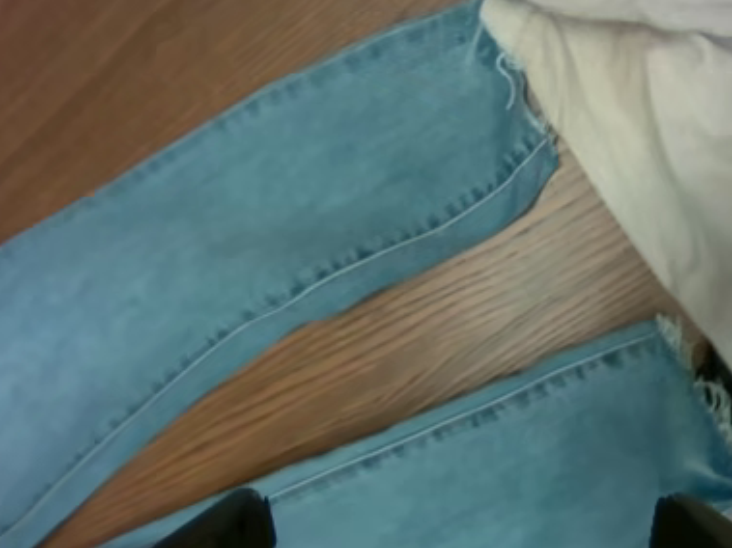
<question>Which is closest to the camera between the surface at x=246, y=315 and the surface at x=499, y=24? Tell me briefly.</question>
<answer>The surface at x=499, y=24 is closer.</answer>
<question>What is the true 3D distance from the surface at x=338, y=222 to the surface at x=640, y=107? Tell me briefly.</question>
<answer>Close to 192 millimetres.</answer>
<question>Is the surface at x=466, y=128 located more distant from the camera compared to the surface at x=640, y=107?</question>
<answer>Yes.</answer>
<question>Which one's further back, the surface at x=367, y=425 or the surface at x=574, y=188? Tell me briefly.</question>
<answer>The surface at x=367, y=425 is further away.</answer>
<question>What distance separates the surface at x=338, y=222 from the camera? Tell me briefly.</question>
<answer>Estimated at 405 millimetres.</answer>
